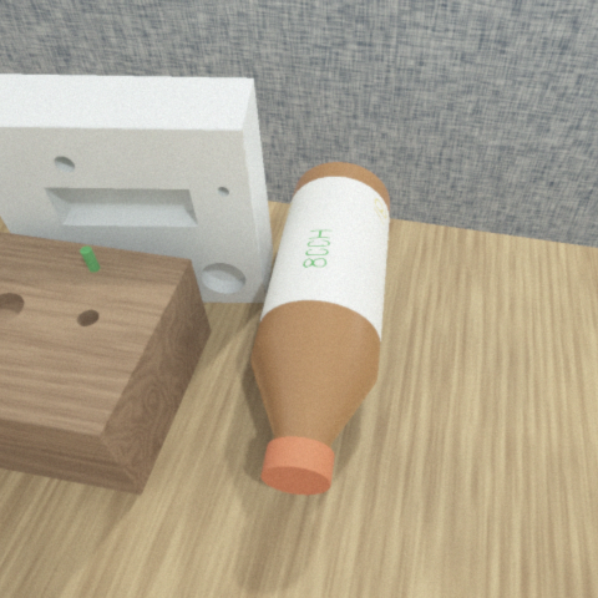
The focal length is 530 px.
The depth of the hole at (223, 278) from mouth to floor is 10 mm.
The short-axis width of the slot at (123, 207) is 25 mm.
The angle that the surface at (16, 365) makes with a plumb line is 90°.
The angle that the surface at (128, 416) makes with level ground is 90°.
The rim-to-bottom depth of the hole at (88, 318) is 7 mm.
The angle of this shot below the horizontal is 49°.
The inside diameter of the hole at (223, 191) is 6 mm.
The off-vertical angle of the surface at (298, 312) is 75°.
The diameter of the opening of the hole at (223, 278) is 26 mm.
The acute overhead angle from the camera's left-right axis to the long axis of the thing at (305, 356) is 81°.
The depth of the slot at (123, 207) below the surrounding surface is 13 mm.
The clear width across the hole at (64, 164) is 9 mm.
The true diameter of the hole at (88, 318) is 10 mm.
